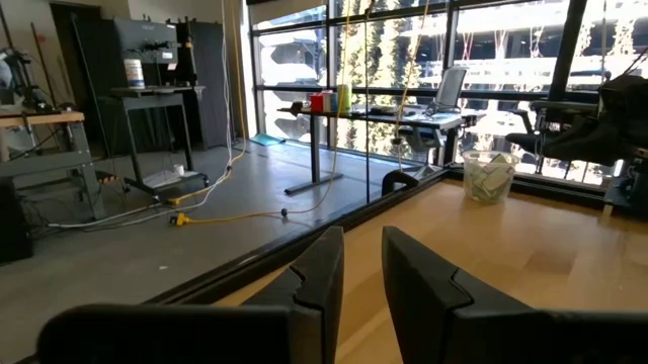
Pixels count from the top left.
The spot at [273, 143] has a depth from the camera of 4.75 m.
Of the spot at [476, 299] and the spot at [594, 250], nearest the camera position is the spot at [476, 299].
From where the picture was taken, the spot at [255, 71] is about 4.65 m away.
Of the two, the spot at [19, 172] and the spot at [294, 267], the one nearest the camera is the spot at [294, 267].
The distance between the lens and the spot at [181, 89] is 2.82 m.
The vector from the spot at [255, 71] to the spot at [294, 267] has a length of 4.96 m.
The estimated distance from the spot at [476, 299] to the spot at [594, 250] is 0.55 m.
